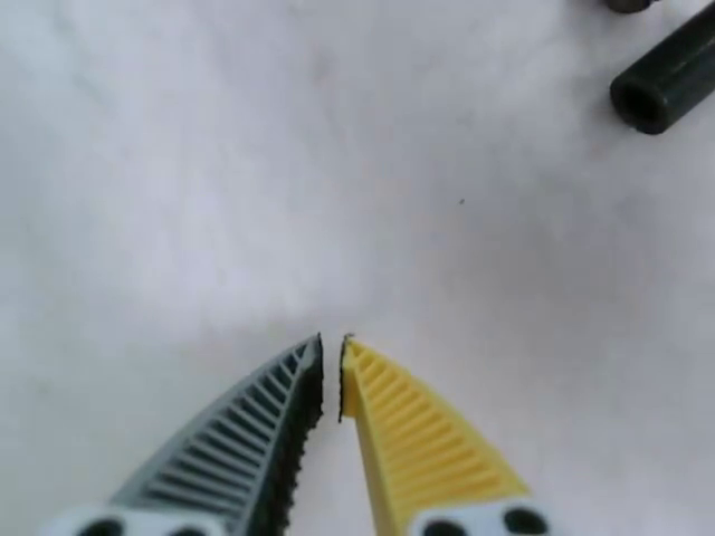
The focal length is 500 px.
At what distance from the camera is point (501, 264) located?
15.3 centimetres

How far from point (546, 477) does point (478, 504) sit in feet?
0.253

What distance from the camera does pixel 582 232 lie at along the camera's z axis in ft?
0.495

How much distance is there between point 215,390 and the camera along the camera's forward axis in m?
0.158

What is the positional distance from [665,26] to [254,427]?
16.0cm

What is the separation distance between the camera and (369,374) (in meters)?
0.120

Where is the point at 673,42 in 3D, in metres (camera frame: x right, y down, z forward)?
(0.086, -0.062, 0.138)

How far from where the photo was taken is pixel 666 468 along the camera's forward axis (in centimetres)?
14.6

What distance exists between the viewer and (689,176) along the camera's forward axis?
14.7 cm

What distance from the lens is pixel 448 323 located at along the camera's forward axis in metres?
0.153

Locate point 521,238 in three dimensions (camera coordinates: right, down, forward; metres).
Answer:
(0.049, -0.009, 0.153)

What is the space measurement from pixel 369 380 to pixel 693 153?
0.377 feet

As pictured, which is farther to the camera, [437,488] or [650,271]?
[650,271]

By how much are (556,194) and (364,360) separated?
78 mm

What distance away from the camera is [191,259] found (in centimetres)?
16.2

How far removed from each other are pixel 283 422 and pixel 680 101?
13.3 centimetres

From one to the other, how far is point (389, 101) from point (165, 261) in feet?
0.288

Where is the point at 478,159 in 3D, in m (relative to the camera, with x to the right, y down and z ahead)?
(0.036, -0.034, 0.155)

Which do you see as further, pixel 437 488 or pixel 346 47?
pixel 346 47

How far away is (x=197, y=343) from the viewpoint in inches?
6.31

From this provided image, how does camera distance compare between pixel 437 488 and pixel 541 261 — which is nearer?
pixel 437 488
